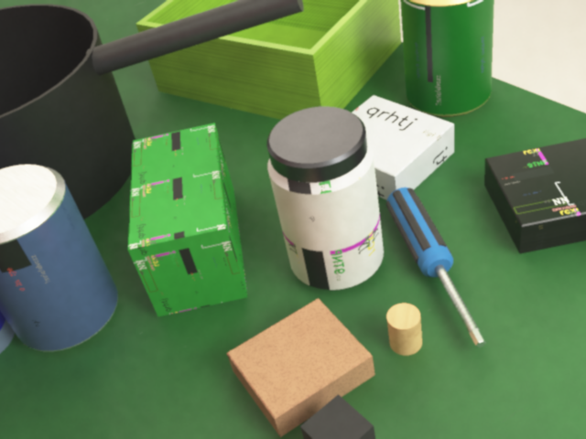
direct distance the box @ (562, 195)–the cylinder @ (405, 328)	15.3 centimetres
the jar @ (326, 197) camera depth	42.6 centimetres
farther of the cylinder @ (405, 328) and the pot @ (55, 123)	The pot
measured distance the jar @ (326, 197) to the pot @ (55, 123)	23.1 centimetres
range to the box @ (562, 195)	48.2 centimetres
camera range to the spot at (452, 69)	57.7 centimetres
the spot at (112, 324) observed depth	50.0 centimetres
